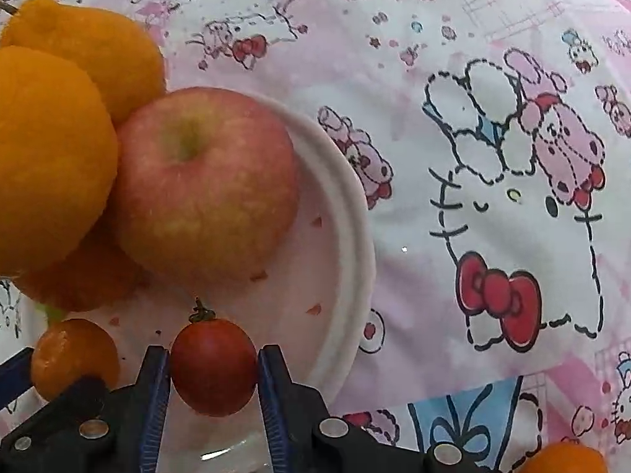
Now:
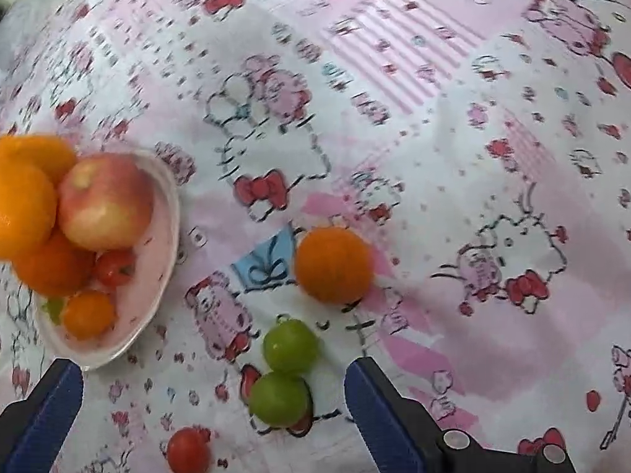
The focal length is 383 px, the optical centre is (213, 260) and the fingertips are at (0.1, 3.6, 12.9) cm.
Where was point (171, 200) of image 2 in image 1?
[348, 234]
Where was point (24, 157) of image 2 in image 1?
[62, 37]
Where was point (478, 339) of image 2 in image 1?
out of view
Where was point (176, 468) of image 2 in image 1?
out of view
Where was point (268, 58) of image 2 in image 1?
[550, 73]
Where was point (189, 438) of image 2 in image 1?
out of view
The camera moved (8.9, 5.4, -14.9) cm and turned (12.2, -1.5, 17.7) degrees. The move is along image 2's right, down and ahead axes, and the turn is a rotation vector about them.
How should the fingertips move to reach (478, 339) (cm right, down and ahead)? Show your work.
Match in image 1: out of view, so can't triangulate
Depth ~ 15.7 cm
Right of the camera ~ 13.5 cm
Down from the camera ~ 4.0 cm
From the fingertips = (right, down, depth) - fingertips = (13.5, 4.0, 15.7) - (0.1, 3.6, 12.9) = (13.4, 0.4, 2.8) cm
Between the fingers? no
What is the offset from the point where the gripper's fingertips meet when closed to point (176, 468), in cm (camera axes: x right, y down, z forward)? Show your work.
Match in image 1: out of view, so can't triangulate
Depth ~ 22.6 cm
Right of the camera ~ -2.4 cm
Down from the camera ~ 13.8 cm
From the fingertips = (right, down, depth) - fingertips = (-2.4, 13.8, 22.6) - (0.1, 3.6, 12.9) = (-2.5, 10.2, 9.7) cm
Between the fingers? no
